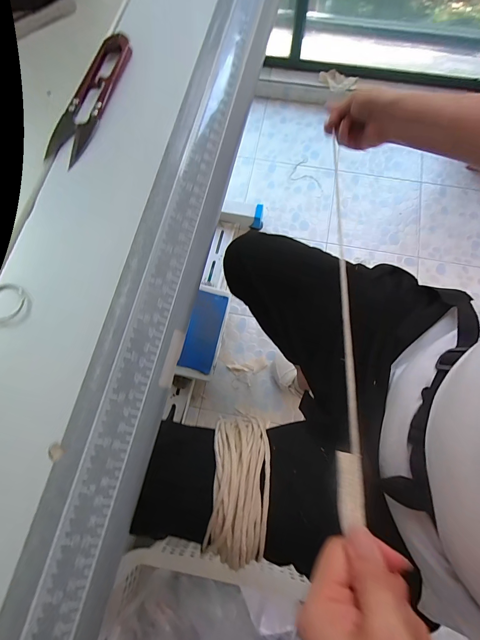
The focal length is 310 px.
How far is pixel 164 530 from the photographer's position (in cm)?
32.1

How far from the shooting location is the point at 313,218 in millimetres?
1050

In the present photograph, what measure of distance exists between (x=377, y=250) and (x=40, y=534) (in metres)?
1.077

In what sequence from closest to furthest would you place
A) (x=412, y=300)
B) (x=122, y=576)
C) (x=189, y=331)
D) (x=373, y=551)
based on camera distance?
(x=373, y=551)
(x=412, y=300)
(x=122, y=576)
(x=189, y=331)

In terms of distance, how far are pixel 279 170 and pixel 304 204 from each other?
0.159 metres

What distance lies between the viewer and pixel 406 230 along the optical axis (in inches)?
41.53

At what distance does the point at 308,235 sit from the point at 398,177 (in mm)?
417

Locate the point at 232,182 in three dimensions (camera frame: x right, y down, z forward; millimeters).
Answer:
(-27, -479, 1069)

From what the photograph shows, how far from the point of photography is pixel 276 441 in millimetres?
376

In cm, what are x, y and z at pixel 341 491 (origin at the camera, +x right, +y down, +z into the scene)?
(7.5, 12.8, 22.8)

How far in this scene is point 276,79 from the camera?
1136 millimetres

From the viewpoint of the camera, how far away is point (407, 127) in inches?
16.77

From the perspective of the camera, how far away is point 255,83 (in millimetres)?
1118

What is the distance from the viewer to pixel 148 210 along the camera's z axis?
0.683 feet

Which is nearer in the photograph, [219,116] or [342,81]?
[219,116]

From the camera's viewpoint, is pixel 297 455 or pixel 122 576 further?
pixel 122 576

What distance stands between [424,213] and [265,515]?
1.142m

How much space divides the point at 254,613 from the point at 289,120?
144.7 cm

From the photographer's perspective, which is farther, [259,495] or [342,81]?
[342,81]

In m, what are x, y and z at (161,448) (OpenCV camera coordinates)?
(-0.089, 0.144, 0.345)

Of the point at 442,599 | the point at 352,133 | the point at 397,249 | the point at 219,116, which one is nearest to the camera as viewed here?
the point at 219,116

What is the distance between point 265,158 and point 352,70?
0.450m

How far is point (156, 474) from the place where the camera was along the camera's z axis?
0.327 metres
